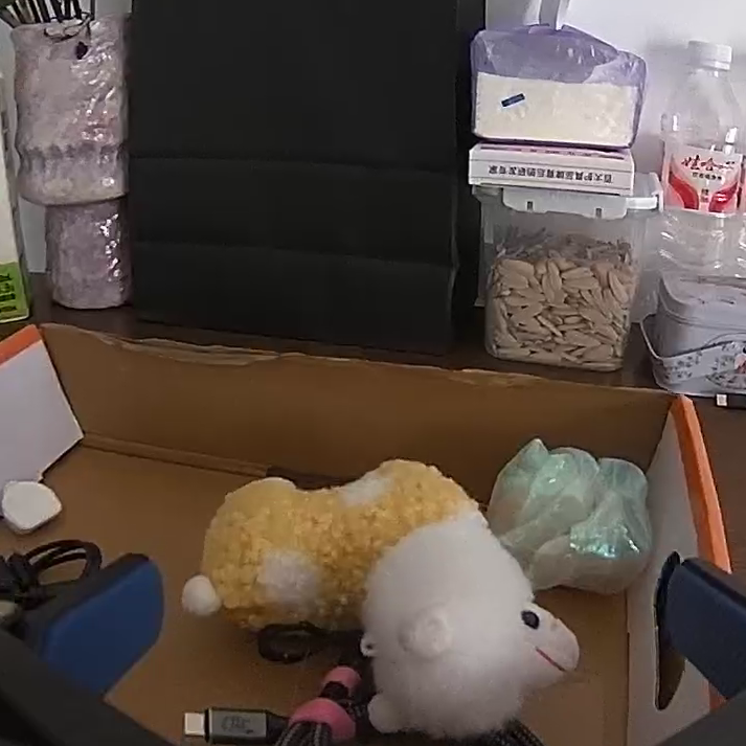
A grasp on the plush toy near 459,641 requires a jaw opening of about 5.7 cm.
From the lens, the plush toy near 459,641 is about 20.7 cm away.
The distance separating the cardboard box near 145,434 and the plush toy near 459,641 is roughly 24.4 cm.
